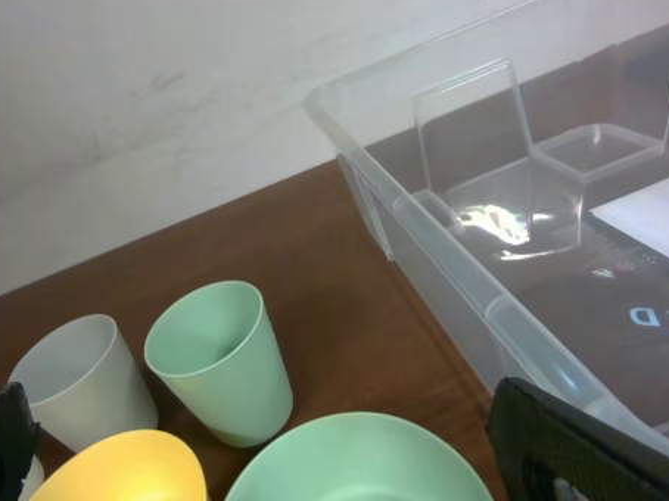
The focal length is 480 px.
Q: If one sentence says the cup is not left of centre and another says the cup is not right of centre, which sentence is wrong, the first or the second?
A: the first
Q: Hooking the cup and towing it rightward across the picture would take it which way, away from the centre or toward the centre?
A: toward the centre
